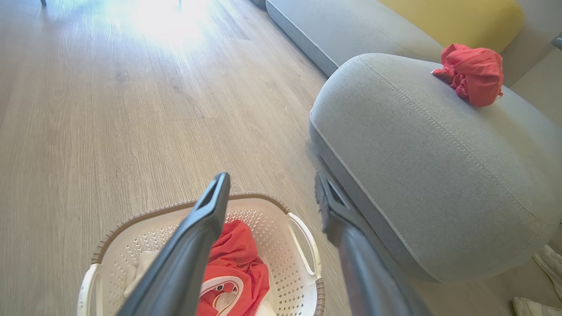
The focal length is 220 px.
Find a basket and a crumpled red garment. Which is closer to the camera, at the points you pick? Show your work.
Basket: pixel (146, 217), depth ≈ 30.9 cm
Crumpled red garment: pixel (474, 72), depth ≈ 42.1 cm
Depths: 30.9 < 42.1
Closer to the camera: basket
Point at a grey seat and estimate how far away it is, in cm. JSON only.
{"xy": [421, 166], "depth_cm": 43.0}
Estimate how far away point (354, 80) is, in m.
0.537
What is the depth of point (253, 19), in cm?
143.8
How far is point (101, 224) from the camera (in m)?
0.419
